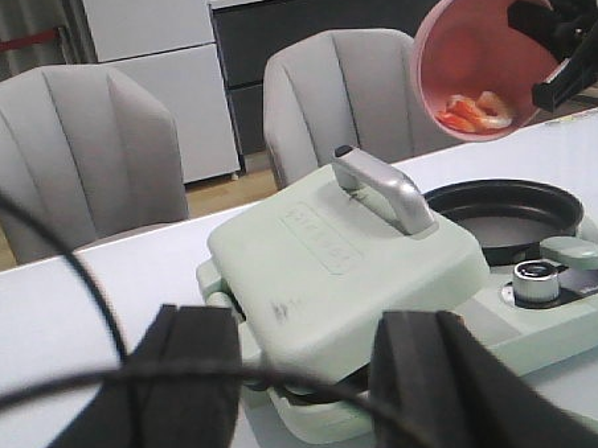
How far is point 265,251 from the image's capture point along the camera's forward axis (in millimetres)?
542

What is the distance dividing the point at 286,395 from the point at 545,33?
0.34 metres

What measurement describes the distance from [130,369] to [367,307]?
35.0 centimetres

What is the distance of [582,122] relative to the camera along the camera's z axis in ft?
3.53

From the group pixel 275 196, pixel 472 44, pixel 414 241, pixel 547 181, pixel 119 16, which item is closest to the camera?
pixel 414 241

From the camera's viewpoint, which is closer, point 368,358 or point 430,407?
point 430,407

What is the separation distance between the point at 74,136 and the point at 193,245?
0.98 meters

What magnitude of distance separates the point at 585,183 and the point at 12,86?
4.495ft

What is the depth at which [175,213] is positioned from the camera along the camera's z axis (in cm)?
177.2

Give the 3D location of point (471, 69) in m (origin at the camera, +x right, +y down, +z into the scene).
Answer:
(0.154, -0.138, 0.573)

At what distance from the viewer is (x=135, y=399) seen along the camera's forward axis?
8.0 centimetres

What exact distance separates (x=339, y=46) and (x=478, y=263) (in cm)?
113.6

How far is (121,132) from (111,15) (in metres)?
1.58

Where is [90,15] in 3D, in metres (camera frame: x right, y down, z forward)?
(-0.975, -0.979, 3.033)

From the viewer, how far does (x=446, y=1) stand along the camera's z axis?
0.52 meters

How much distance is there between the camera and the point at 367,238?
489mm

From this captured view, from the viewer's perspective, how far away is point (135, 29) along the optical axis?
3.10m

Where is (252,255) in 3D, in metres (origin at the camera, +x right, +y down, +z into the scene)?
(-0.040, 0.027, 0.548)

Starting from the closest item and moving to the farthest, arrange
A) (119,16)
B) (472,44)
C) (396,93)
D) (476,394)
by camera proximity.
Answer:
(476,394) → (472,44) → (396,93) → (119,16)

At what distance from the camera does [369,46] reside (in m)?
1.48

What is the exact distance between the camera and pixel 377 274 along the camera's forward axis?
1.465 ft

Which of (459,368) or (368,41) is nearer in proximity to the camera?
(459,368)

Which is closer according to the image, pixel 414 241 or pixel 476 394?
pixel 476 394
